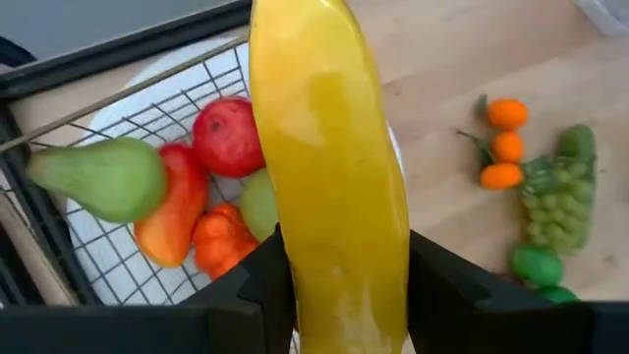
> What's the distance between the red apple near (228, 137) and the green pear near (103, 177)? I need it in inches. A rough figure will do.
4
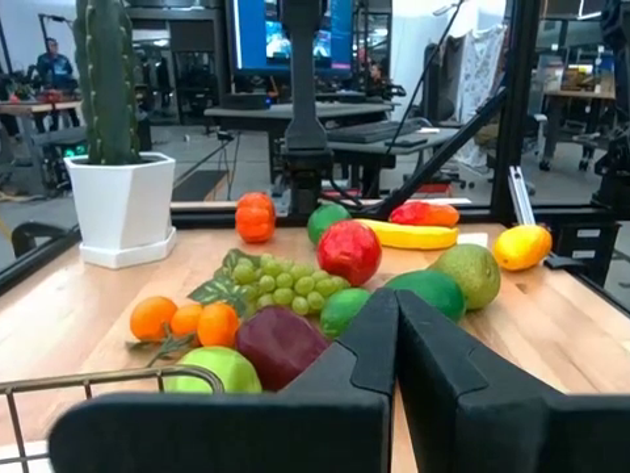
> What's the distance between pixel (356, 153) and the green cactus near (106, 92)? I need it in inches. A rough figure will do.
31
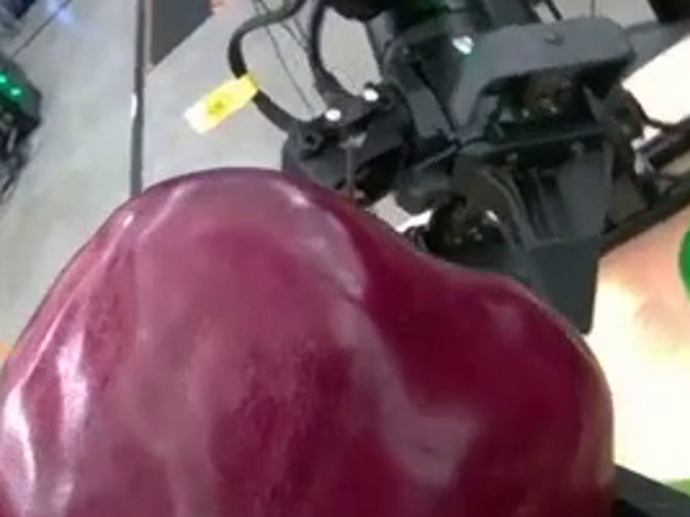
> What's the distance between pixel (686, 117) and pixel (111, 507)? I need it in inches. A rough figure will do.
31
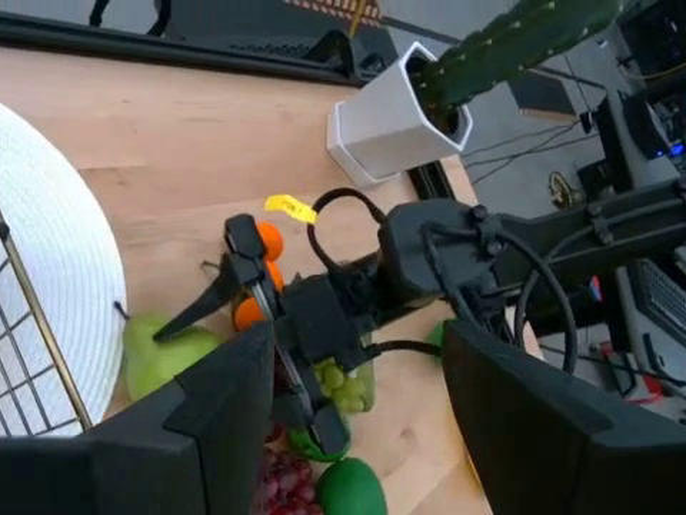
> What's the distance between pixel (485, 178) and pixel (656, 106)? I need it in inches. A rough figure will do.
63
